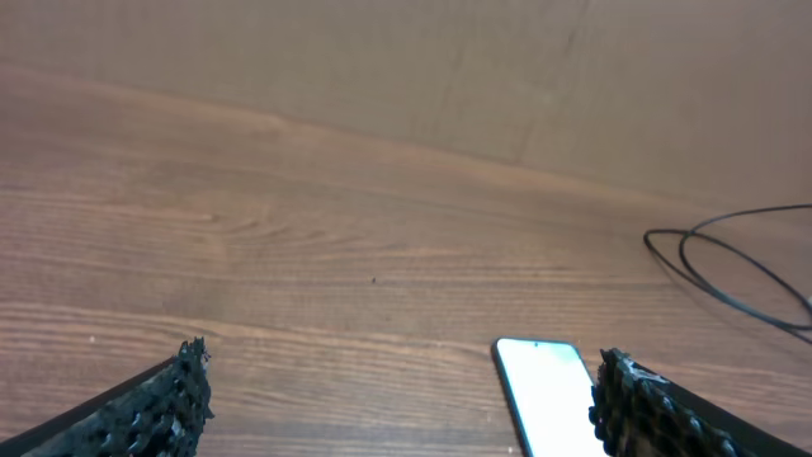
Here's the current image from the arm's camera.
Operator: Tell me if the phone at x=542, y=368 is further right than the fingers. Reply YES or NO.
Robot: YES.
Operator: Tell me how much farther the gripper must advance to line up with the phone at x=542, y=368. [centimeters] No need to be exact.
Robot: 17
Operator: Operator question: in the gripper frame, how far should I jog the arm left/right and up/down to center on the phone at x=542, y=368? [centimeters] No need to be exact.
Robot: right by 11, down by 17
